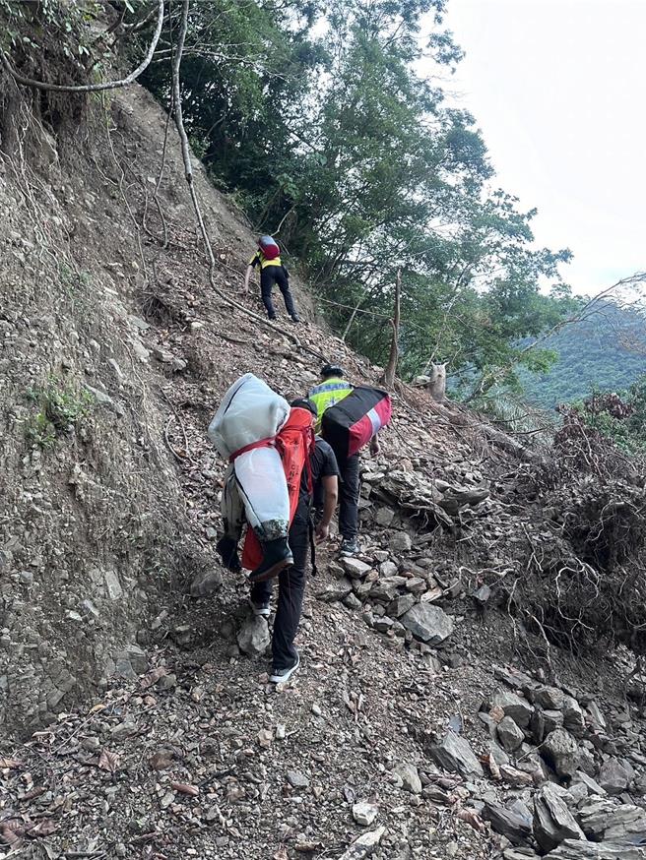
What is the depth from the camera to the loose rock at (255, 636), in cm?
325.2
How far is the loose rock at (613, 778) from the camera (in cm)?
375.5
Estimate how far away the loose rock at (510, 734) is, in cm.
365.0
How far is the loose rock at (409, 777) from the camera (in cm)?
290.2
